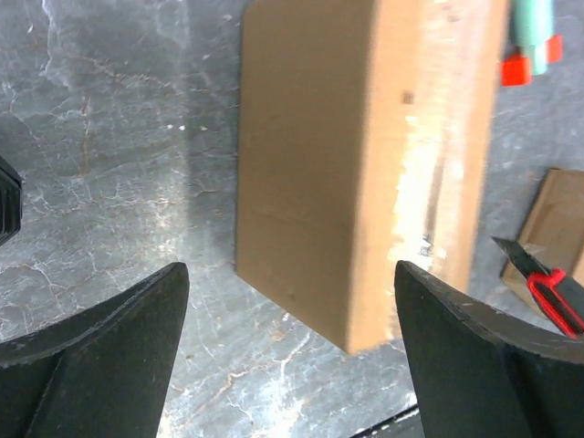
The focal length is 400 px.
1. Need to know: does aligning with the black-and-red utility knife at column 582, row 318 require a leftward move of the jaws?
nope
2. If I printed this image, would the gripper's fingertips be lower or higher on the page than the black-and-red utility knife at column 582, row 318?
higher
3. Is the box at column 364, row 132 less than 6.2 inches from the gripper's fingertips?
yep
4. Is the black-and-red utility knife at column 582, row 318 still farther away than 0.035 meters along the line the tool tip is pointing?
nope
